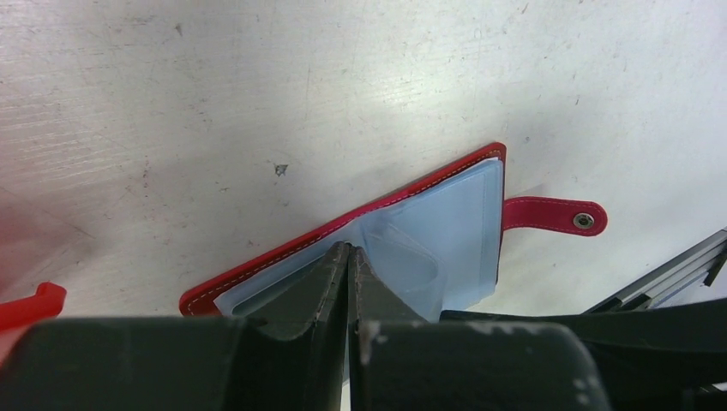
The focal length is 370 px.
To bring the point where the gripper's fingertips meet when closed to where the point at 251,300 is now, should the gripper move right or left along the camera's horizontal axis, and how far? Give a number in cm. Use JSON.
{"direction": "left", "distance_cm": 3.9}

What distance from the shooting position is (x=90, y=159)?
10.2 centimetres

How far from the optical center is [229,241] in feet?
0.443

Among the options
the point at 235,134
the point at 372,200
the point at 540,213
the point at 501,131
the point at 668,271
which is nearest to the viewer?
the point at 235,134

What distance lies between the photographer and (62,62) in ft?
0.294

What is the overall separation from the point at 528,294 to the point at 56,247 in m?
0.282

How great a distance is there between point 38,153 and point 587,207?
0.225 m

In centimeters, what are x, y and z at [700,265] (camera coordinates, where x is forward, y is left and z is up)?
(50.6, -46.8, -7.7)

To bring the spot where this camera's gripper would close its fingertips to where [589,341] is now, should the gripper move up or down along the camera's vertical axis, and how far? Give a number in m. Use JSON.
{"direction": "down", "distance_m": 0.031}

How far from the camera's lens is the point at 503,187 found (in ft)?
0.632

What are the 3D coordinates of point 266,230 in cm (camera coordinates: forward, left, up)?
(14.0, 3.6, -0.8)

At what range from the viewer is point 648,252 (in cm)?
37.6

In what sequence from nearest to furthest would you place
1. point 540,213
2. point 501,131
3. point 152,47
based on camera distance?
point 152,47 < point 501,131 < point 540,213

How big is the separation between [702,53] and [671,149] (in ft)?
0.246

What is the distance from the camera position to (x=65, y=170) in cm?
10.0

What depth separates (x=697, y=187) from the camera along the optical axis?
0.356 meters

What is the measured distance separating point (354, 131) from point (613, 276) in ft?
1.125

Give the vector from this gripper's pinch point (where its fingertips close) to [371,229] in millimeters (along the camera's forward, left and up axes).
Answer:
(12, -9, 8)

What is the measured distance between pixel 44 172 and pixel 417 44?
0.403 ft

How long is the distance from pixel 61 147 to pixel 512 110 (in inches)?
6.85

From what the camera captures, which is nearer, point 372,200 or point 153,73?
point 153,73

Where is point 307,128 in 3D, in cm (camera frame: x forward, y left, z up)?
(12.9, 1.9, 2.9)

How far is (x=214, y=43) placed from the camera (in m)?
0.104

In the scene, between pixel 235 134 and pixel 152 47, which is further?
pixel 235 134

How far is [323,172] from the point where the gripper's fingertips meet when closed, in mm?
34

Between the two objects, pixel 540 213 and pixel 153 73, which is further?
pixel 540 213

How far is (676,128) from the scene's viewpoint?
10.84 inches
